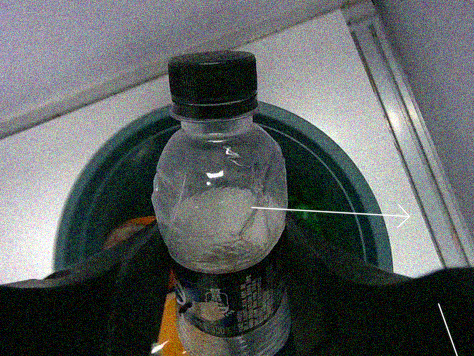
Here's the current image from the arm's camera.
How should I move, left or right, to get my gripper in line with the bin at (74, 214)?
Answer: left
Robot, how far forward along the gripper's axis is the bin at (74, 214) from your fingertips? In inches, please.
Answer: ~1.4 inches
